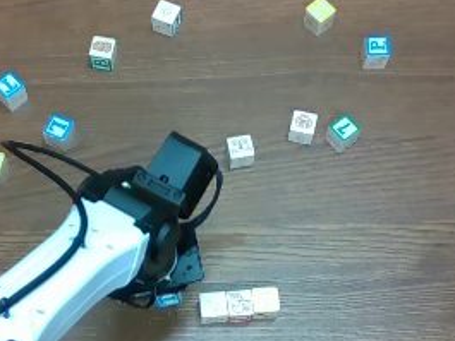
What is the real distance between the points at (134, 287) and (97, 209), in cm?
21.1
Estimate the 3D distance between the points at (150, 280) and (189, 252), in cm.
6.2
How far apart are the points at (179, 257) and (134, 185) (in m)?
0.178
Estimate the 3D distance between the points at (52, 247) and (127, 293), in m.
0.251
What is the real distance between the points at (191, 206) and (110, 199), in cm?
12.5
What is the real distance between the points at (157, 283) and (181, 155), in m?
0.148
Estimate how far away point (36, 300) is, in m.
0.504
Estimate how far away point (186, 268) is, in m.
0.796
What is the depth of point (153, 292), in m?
0.797
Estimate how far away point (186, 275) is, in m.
0.794
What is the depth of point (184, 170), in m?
0.691
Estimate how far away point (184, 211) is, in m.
0.712
